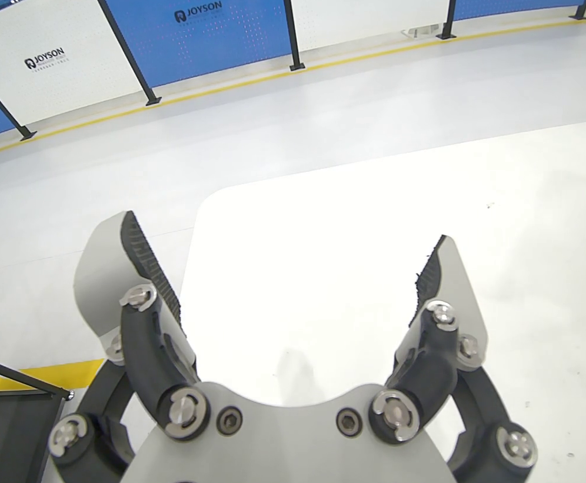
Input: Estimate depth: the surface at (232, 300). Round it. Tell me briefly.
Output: Estimated at 0.3 m.
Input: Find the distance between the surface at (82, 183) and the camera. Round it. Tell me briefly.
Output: Close to 1.7 m.
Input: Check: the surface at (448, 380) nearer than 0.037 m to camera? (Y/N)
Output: N
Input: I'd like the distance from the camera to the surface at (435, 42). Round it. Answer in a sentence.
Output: The camera is 2.4 m from the surface at (435, 42).
